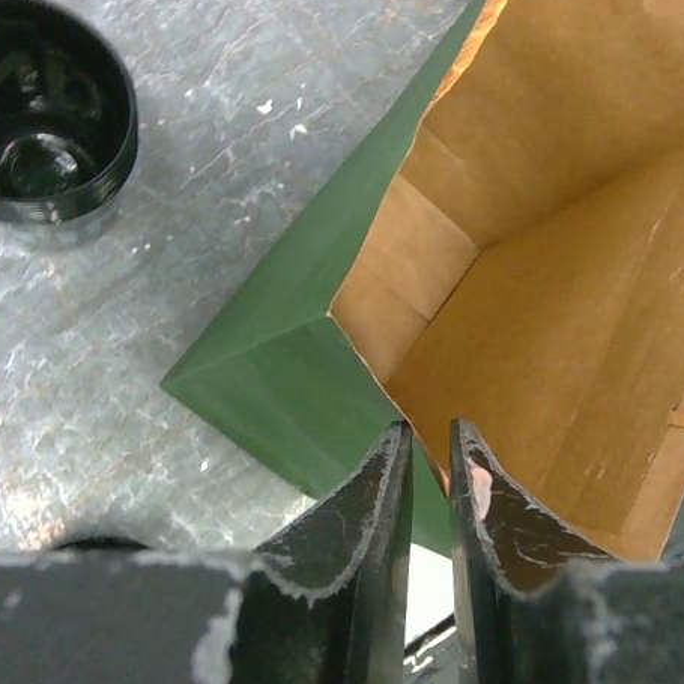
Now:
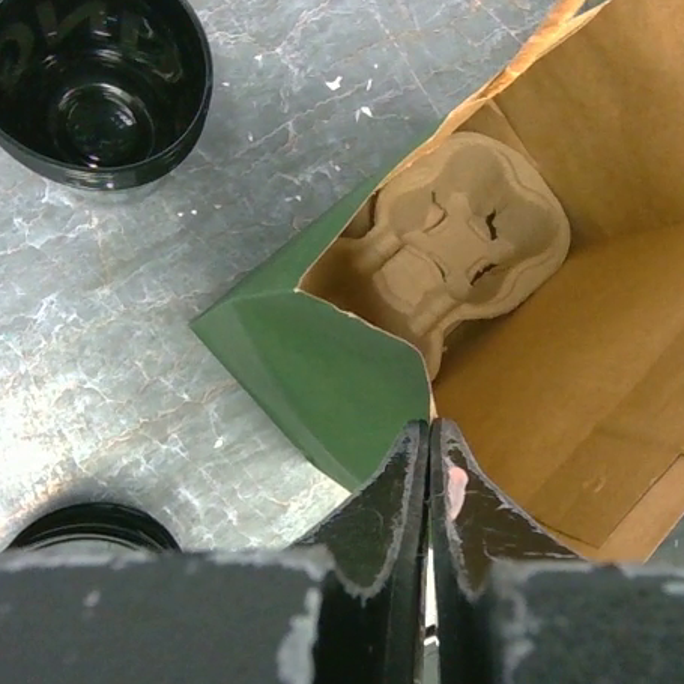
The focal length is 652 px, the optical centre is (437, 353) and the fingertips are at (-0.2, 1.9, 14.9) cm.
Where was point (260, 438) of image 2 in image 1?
[245, 455]
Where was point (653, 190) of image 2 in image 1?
[572, 159]
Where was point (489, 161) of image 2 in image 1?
[426, 164]
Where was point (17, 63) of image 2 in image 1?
out of view
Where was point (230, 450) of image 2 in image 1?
[217, 471]
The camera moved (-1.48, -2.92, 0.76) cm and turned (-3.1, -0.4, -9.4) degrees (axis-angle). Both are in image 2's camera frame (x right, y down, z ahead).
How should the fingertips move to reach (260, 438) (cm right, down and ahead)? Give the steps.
In image 1: (245, 455)
Lens distortion: small
Without the rotation = (245, 455) rotated by (3.1, 0.4, 9.4) degrees = (240, 387)
Shift in y = 387 - 438 = -51 px
Pixels from centre = 387 - 353 = 34 px
Depth = (focal length × move down - pixels from centre × move ahead) / shift = (652 × (-2.92) - 34 × 0.76) / (-51) = (-1903.84 - 25.84) / (-51) = -1929.68 / (-51) = 37.8 cm
Right of the camera = (x - centre x) × depth / focal length = (260 - 437) × 37.8 / 652 = -10.3 cm
Down from the camera = (y - centre y) × depth / focal length = (438 - 353) × 37.8 / 652 = 4.9 cm
From the fingertips = (right, down, depth) - fingertips = (-10.3, 4.9, 37.8) - (-0.2, 1.9, 14.9) = (-10.1, 3.0, 22.9) cm
Would the fingertips close on that exact spot? no
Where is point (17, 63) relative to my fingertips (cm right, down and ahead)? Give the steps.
In image 1: out of view, so can't triangulate
Depth by eye ≈ 27.7 cm
Right of the camera ≈ -18.1 cm
Down from the camera ≈ -12.5 cm
From the fingertips = (right, down, depth) - fingertips = (-18.1, -12.5, 27.7) - (-0.2, 1.9, 14.9) = (-17.9, -14.4, 12.8) cm
Would the fingertips close on that exact spot? no
